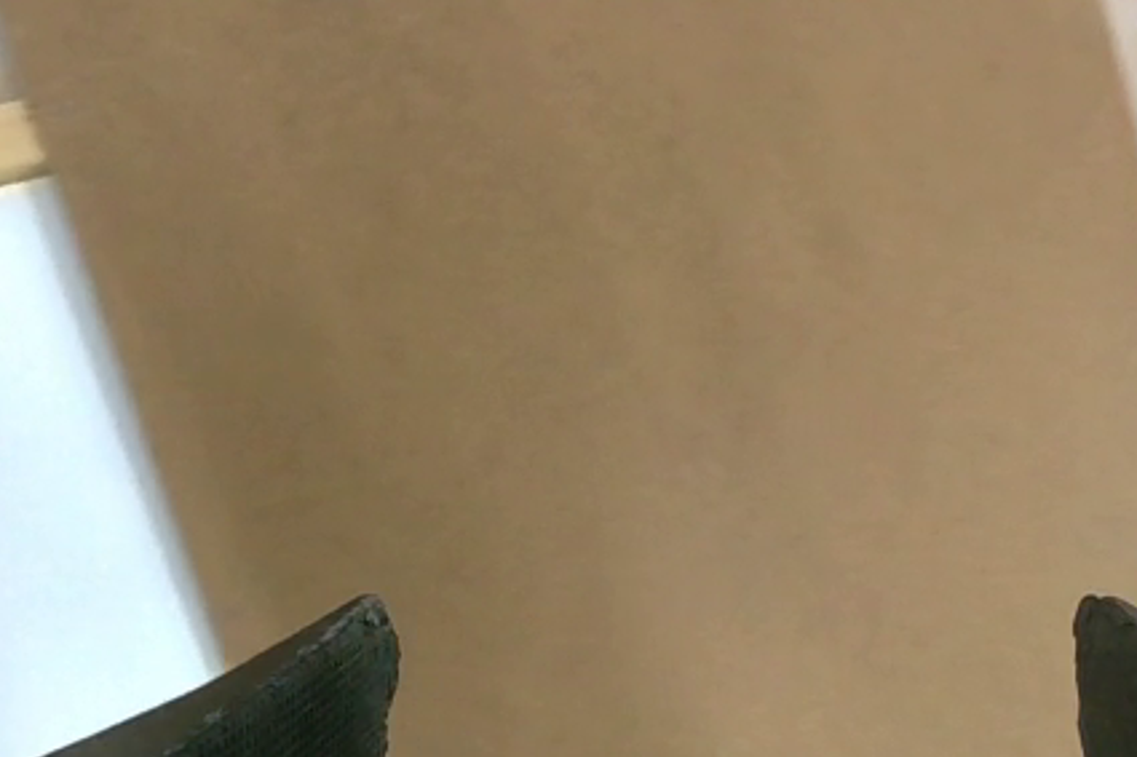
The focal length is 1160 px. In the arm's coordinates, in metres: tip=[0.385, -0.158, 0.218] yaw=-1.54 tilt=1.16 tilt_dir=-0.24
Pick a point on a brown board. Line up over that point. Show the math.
Brown board: at (595, 156)
Where the gripper would land: (358, 683)
Offset right in the image ≈ 0.058 m
Offset up in the image ≈ 0.165 m
Image right, in the arm's axes = (cos(yaw), sin(yaw)) = (cos(-1.54), sin(-1.54)) = (0.031, -1.000)
Image up, in the arm's axes = (-sin(yaw), cos(yaw)) = (1.000, 0.031)
Move = offset right * image right + offset up * image up = 0.058 * (0.031, -1.000) + 0.165 * (1.000, 0.031) = (0.167, -0.053) m
Goal = tip + move = (0.385, -0.158) + (0.167, -0.053) = (0.552, -0.211) m
Distance to move = sqrt(0.167^2 + (-0.053)^2) = 0.175 m
Lined up before the move (within 0.02 m)? 0.175 >= 0.02, so no
